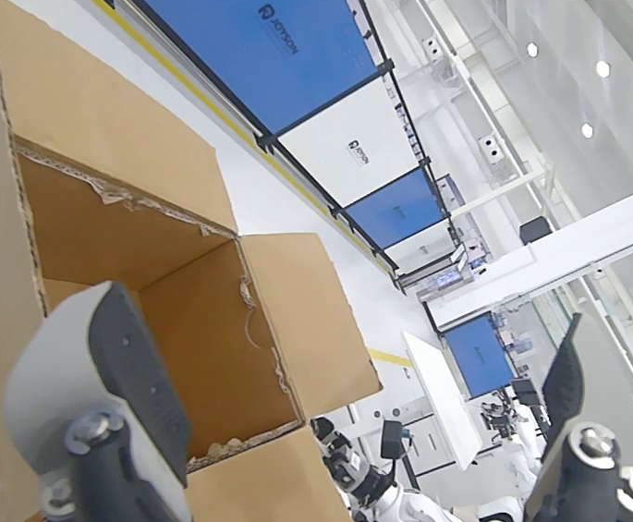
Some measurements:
### Say the depth of the point at <144, 81>. (in m)
The distance between the lens and the point at <144, 81> is 2.31 metres.

### Say the depth of the point at <69, 81>. (in m)
The distance between the lens and the point at <69, 81> is 0.37 metres.

### Say the depth of the point at <586, 235>. (in m)
The distance between the lens and the point at <586, 235> is 4.96 metres.

